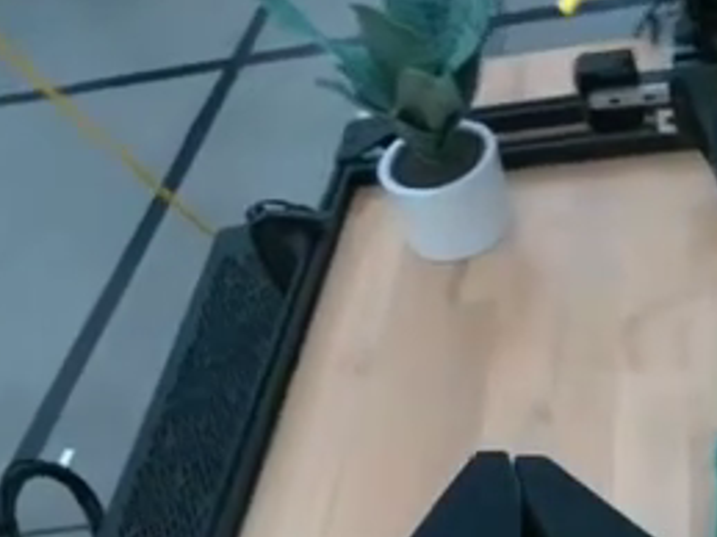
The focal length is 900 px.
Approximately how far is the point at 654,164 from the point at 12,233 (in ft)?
7.614

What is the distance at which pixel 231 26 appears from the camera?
10.619 ft

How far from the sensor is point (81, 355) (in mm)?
2195

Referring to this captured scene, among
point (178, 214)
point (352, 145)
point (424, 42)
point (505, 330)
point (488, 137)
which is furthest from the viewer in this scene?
point (178, 214)

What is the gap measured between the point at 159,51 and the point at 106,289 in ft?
4.041

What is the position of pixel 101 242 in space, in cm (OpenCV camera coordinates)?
(-69.3, -6.6, 252.3)

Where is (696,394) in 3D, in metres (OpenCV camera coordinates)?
(0.221, 0.082, 0.565)

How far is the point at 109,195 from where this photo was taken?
268.5cm

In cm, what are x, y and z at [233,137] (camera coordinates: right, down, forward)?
(-35.8, -38.0, 272.1)

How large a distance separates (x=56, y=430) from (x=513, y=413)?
5.421ft

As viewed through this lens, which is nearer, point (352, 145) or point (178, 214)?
point (352, 145)

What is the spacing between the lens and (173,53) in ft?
10.617

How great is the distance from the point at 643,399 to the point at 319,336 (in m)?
0.266

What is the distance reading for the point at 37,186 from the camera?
2838 mm

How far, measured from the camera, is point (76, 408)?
2.071m

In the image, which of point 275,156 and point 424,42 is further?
point 275,156

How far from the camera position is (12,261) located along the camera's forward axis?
2589mm

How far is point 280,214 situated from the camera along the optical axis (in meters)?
0.797

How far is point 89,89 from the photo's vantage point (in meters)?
3.224

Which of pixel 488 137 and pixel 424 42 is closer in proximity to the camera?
pixel 424 42

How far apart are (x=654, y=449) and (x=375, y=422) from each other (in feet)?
0.652

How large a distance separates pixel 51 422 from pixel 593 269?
167.6 centimetres

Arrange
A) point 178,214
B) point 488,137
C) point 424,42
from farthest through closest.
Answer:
point 178,214 → point 488,137 → point 424,42
